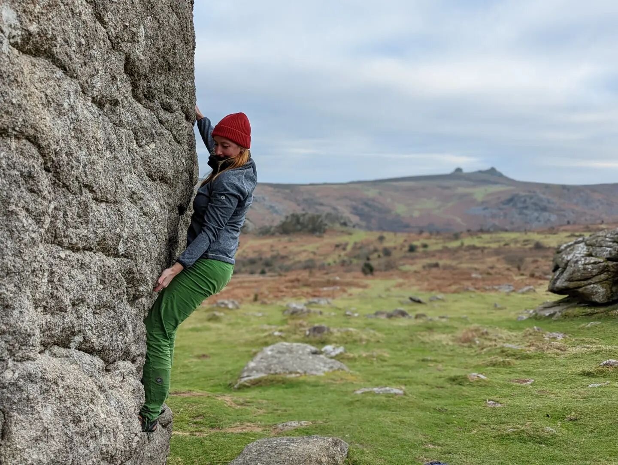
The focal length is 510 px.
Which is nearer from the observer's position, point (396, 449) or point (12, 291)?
point (12, 291)

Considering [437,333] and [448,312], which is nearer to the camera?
[437,333]

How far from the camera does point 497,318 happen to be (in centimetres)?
2139

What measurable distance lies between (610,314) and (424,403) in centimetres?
660

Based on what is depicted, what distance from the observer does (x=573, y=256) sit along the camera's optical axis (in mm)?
17109

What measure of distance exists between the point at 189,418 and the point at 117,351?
5.04 metres

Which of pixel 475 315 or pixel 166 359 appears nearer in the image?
pixel 166 359

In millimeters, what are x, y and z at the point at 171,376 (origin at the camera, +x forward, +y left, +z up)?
(15500, 4198, -4394)

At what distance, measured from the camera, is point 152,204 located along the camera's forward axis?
624 cm

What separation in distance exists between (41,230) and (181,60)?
3.38 m

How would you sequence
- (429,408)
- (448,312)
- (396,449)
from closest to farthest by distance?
(396,449) < (429,408) < (448,312)

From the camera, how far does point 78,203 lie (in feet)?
16.3

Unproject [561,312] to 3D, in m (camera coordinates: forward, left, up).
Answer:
(16.48, -8.18, -2.61)

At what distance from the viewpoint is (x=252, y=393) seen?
1303 cm

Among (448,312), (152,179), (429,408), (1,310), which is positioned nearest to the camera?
(1,310)

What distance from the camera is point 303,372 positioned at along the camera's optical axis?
14445mm

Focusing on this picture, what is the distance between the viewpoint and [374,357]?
54.8 feet

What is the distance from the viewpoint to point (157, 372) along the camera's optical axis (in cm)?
644

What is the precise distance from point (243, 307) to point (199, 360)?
12.9m

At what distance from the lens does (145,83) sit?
6.21 m

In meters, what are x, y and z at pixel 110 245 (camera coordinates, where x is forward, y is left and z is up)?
(5.46, 2.14, -0.14)

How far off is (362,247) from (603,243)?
57122mm

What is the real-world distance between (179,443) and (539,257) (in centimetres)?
4867
